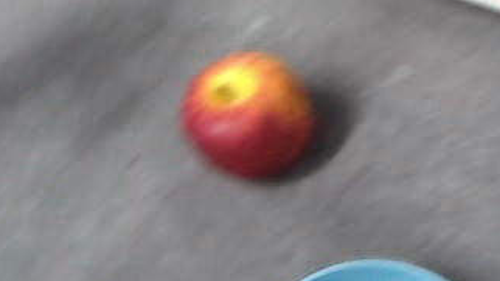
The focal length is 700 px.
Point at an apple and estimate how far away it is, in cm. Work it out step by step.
Pixel: (250, 112)
Endpoints: (208, 65), (289, 167)
Apparent size = sqrt((289 - 208)**2 + (167 - 65)**2) = 130 px
Real size ~ 7.6 cm
Depth = focal length * real size / apparent size = 700 * 7.6 / 130 = 40.9 cm
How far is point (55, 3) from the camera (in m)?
0.58
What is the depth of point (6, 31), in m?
0.57
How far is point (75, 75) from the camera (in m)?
0.53
